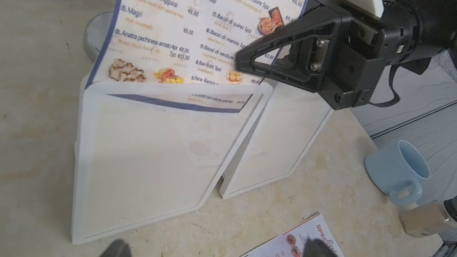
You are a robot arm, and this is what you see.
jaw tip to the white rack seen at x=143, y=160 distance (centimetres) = 15.2
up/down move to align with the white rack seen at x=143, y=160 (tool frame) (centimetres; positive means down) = 6.3
